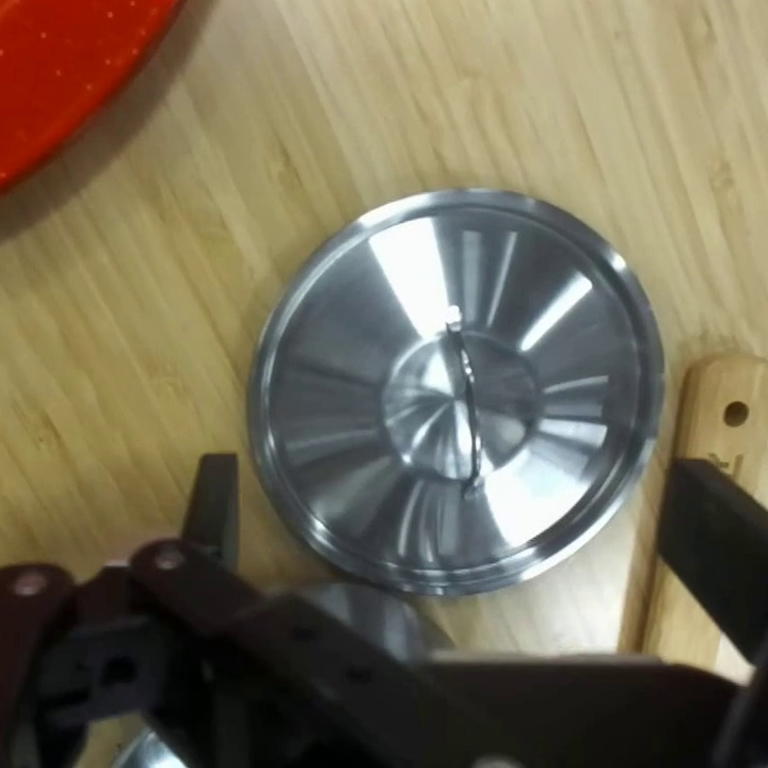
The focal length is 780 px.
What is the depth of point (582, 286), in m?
0.223
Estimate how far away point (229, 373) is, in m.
0.229
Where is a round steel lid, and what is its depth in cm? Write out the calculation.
Location: (322, 395)
Opposite edges: (249, 392), (662, 392)
Span in pixels = 662 − 249 = 413 px
True span ≈ 12.2 cm
Distance = focal length × true span / span in pixels = 780 × 12.2 / 413 = 23.0 cm
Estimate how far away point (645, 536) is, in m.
0.249
